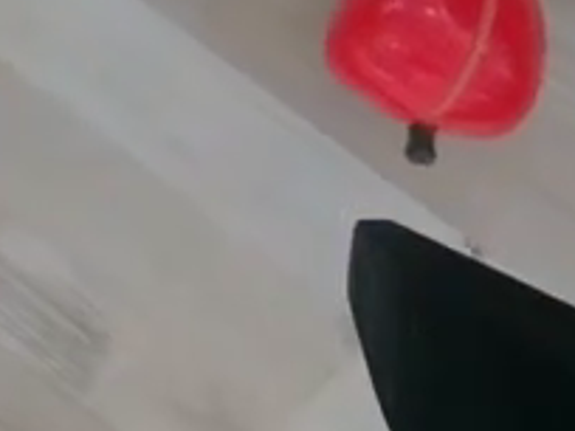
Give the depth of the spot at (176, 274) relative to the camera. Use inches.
12.9
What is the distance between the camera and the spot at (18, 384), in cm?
34.8
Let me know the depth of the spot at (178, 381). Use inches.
13.5
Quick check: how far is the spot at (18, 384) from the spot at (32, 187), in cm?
8.1
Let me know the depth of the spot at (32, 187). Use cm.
32.1
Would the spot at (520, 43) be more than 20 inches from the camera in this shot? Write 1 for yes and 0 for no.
0
